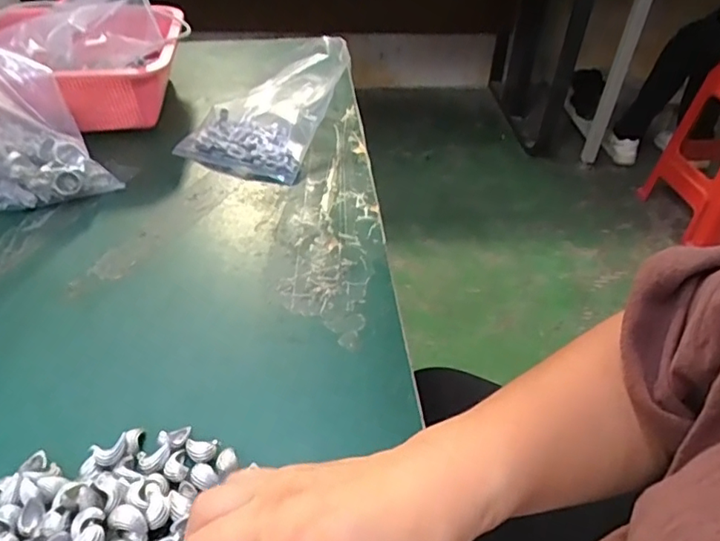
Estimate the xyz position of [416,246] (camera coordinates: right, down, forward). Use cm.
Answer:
(16.8, -7.1, 162.4)

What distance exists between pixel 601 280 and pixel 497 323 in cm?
38.8

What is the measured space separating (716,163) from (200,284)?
204.5 centimetres

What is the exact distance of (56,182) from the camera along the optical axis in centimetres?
49.5

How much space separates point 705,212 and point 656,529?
1.786 meters

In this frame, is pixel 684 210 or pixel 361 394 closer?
pixel 361 394

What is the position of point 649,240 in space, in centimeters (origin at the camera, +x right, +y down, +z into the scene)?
(91.4, -9.5, 173.8)

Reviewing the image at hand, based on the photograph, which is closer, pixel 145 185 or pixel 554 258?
pixel 145 185

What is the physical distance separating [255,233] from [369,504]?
307 millimetres

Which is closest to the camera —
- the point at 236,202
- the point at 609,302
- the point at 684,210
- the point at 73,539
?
the point at 73,539

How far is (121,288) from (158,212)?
0.313 ft

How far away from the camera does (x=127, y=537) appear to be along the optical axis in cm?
26.7

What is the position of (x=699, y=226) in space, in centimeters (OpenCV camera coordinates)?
(105.1, -13.7, 170.2)

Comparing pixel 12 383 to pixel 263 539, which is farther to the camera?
pixel 12 383

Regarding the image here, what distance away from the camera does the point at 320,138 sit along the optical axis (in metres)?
0.607

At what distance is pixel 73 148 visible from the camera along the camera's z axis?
1.636 feet

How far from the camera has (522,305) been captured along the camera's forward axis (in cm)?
146.0

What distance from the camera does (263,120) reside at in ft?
1.993

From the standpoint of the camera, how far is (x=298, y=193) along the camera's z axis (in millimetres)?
525

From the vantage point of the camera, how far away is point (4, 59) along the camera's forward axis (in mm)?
512

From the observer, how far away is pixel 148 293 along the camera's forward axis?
0.425 meters

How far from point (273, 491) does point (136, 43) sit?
53.2 centimetres

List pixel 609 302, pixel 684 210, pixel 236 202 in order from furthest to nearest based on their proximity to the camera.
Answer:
pixel 684 210, pixel 609 302, pixel 236 202
